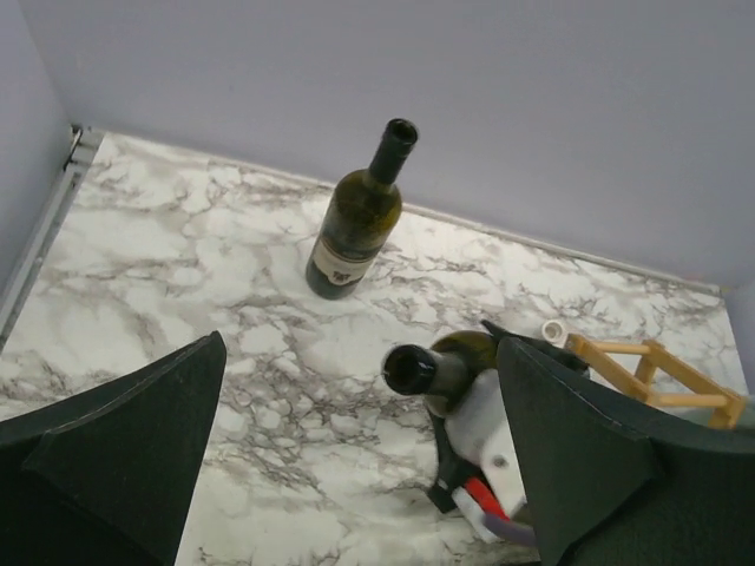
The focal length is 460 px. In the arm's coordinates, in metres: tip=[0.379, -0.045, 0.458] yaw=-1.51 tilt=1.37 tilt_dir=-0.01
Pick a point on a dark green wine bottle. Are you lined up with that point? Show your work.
Dark green wine bottle: pixel (362, 212)
Where the gripper would land, going straight down: (249, 479)
Gap right in the picture ≈ 0.065 m
Gap up in the picture ≈ 0.231 m
Picture right, in the arm's axes = (cos(yaw), sin(yaw)) = (cos(-1.51), sin(-1.51)) = (0.061, -0.998)
Picture up, in the arm's axes = (-sin(yaw), cos(yaw)) = (0.998, 0.061)
Move = gap right × picture right + gap up × picture up = 0.065 × (0.061, -0.998) + 0.231 × (0.998, 0.061) = (0.235, -0.051) m
Goal = tip + move = (0.379, -0.045) + (0.235, -0.051) = (0.614, -0.096) m
Distance to move = √(0.235² + (-0.051)²) = 0.240 m
Lined up (within 0.02 m)? 0.240 ≥ 0.02, so no
